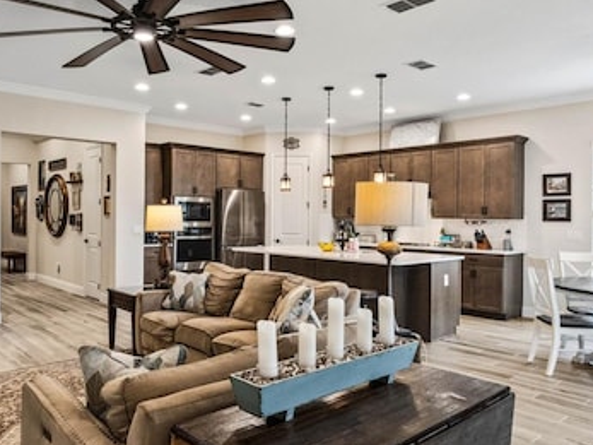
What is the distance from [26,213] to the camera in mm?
10804

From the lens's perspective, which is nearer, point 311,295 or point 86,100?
point 311,295

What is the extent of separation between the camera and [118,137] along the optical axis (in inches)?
273

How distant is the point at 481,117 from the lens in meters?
7.33

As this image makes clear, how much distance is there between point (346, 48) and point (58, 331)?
4.31m

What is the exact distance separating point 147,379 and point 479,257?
5856 millimetres

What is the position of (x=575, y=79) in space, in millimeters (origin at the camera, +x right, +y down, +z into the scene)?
(3023, -1552, 5670)

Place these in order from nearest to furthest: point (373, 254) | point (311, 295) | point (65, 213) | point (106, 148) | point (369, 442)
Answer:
point (369, 442) < point (311, 295) < point (373, 254) < point (106, 148) < point (65, 213)

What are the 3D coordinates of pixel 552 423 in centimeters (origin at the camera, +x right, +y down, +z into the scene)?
(166, 130, 342)

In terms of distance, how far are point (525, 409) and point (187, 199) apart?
18.5ft

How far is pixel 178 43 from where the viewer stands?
11.0ft

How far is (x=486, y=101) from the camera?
22.4 feet

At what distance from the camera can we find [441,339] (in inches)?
220

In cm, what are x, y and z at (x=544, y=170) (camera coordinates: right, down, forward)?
(318, -67, 673)

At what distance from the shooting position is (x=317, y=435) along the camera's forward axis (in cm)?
150

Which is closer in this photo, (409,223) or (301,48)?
(409,223)

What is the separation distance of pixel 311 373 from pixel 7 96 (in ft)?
19.0

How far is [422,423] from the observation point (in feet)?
5.25

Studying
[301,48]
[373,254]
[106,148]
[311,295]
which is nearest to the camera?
[311,295]

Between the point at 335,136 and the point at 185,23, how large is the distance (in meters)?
6.38

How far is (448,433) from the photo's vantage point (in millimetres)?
1638

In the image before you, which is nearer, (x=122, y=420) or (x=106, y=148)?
(x=122, y=420)

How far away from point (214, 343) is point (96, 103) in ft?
13.9
